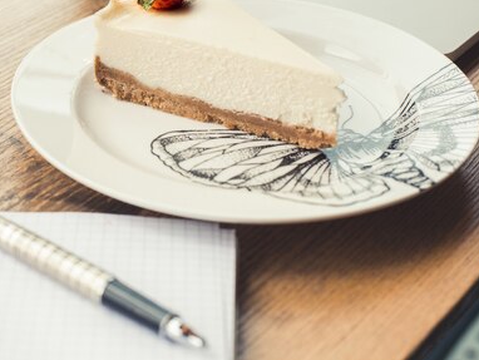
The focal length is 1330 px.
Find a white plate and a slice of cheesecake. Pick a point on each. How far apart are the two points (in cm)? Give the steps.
White plate: pixel (241, 167), depth ~ 59.6 cm
Slice of cheesecake: pixel (217, 68), depth ~ 64.7 cm
Difference in the image plane ~ 4.6 cm
Depth difference = 64.7 - 59.6 = 5.1 cm
Straight-line distance = sqrt(difference in the image plane**2 + depth difference**2) = sqrt(4.6**2 + 5.1**2) = 6.9 cm
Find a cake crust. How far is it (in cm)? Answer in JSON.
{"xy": [205, 109], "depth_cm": 65.4}
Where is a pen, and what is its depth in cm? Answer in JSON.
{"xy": [75, 272], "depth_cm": 52.6}
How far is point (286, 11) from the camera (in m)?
0.695
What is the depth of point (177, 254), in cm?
54.5
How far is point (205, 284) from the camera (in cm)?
53.0
